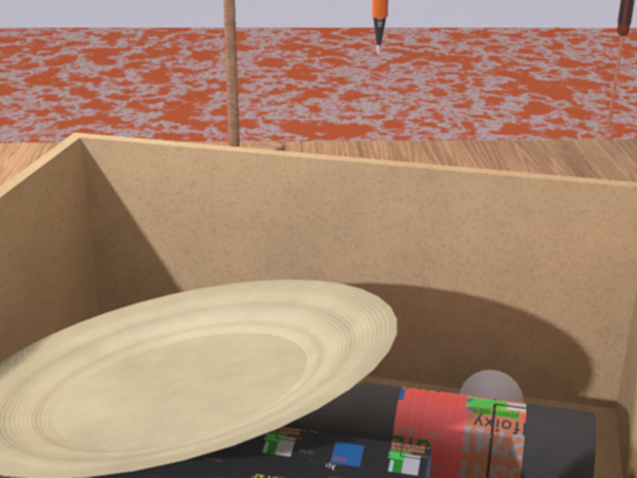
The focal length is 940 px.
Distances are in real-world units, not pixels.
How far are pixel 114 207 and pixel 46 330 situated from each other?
9.9 cm

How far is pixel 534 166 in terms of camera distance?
3.511ft

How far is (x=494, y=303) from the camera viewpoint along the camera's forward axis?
638 mm

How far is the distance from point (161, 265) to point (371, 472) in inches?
11.30

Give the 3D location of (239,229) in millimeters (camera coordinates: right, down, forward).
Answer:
(-55, -6, 658)

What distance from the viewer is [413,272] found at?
642 mm

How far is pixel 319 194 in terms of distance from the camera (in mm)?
632

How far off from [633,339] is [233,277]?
0.277 meters

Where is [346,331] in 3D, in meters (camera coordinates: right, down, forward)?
(0.015, 0.048, 0.488)

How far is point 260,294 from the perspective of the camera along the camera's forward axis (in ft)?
1.856

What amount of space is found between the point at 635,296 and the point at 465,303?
111 millimetres

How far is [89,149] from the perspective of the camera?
65.6 centimetres

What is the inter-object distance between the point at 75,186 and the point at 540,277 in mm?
325

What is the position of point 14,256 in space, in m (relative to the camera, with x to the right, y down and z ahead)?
(-0.188, 0.011, 0.584)

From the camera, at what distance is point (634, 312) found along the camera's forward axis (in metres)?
0.610

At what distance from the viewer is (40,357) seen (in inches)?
20.89

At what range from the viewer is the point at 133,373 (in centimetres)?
50.9
